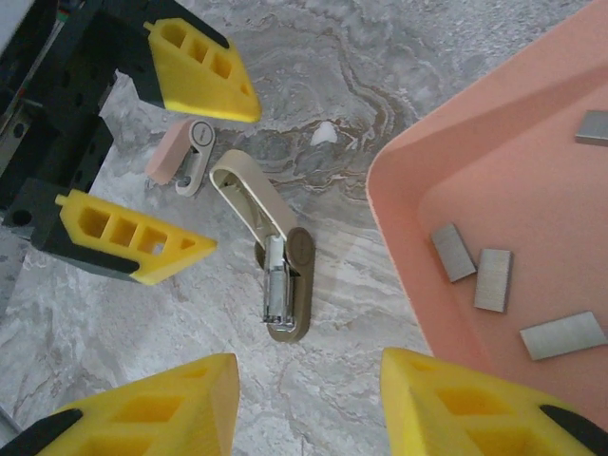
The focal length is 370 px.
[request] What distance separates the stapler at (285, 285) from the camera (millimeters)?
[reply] Roughly 212 millimeters
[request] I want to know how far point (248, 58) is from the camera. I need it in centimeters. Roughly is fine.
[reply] Roughly 34 centimeters
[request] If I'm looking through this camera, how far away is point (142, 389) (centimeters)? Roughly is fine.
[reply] Roughly 7 centimeters
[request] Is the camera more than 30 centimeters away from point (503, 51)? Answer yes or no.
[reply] No
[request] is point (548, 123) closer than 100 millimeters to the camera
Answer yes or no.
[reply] No
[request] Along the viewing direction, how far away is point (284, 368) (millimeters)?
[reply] Roughly 216 millimeters
